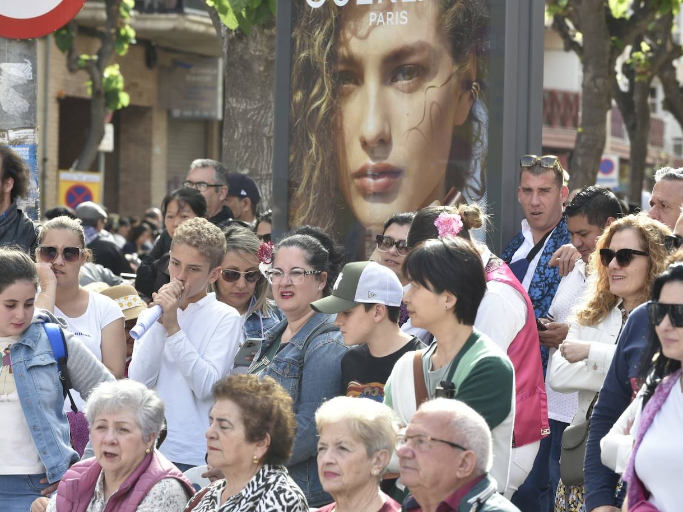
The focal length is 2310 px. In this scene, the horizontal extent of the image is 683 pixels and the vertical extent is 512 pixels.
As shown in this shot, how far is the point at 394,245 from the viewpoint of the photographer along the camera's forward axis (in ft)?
39.9

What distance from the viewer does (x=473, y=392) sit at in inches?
325

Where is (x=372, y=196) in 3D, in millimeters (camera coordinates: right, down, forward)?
(184, -353, 13790)

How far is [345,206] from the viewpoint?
13985 millimetres

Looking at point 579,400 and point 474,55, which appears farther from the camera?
point 474,55

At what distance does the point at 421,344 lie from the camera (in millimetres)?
10189

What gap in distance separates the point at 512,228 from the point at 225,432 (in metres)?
4.59

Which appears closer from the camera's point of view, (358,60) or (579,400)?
(579,400)

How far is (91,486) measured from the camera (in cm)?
971

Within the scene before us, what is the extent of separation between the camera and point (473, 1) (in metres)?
12.9

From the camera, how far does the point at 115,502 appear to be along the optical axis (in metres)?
9.50

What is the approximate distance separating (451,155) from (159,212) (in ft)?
88.4

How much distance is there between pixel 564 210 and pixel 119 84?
91.6 ft

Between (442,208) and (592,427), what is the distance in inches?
77.9

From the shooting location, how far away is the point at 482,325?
9.97 metres

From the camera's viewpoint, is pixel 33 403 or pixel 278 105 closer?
pixel 33 403

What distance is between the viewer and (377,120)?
13.6m

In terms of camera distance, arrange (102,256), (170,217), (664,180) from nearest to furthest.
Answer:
(664,180) < (170,217) < (102,256)

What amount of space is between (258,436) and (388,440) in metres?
0.84

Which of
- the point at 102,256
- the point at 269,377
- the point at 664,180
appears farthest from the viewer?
the point at 102,256

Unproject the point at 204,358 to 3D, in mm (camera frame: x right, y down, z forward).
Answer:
(-676, 504, 11365)

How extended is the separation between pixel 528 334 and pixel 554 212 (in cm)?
319

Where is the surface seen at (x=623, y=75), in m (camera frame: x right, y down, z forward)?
(5.14, -3.29, 41.99)
